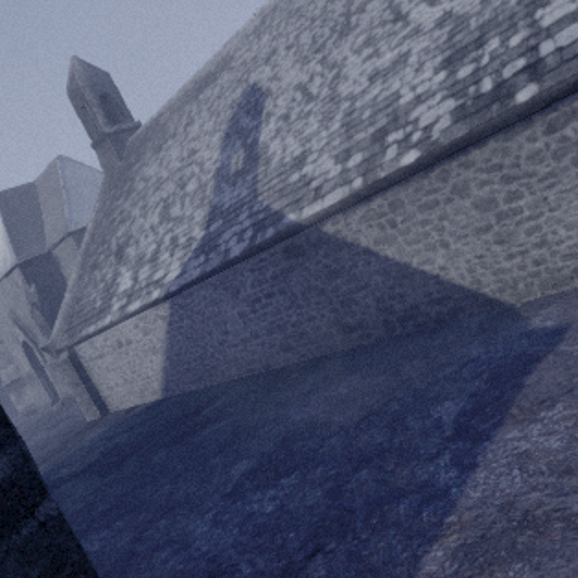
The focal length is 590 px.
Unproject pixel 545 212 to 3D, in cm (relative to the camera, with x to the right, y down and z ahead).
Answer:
(387, -115, 941)

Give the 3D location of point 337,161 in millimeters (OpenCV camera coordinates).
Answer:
(917, -2513, 11874)

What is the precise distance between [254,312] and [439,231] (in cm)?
518

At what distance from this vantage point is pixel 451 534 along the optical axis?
16.6 feet

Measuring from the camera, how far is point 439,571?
4.67m

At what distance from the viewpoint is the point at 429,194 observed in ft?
34.0

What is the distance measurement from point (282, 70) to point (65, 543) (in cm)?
1436

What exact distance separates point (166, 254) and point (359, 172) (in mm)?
7346

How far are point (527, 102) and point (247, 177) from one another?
23.9 feet

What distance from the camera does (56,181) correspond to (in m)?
31.4

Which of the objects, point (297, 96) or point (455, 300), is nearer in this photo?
point (455, 300)

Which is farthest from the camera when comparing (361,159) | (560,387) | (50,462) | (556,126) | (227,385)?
(50,462)

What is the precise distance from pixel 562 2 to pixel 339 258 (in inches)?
215

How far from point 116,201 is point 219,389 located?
33.6ft

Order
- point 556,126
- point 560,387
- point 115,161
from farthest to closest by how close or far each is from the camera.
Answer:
point 115,161 → point 556,126 → point 560,387

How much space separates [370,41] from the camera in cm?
1271

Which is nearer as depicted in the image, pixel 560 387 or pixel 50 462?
pixel 560 387

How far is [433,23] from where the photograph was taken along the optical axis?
11.3 m

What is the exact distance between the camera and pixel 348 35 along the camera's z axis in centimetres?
1357

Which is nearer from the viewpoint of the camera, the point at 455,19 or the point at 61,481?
the point at 455,19

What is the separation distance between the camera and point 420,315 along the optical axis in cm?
1142

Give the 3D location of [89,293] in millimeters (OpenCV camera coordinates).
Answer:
(-7202, 173, 20587)

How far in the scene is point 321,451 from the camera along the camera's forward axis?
26.5 feet
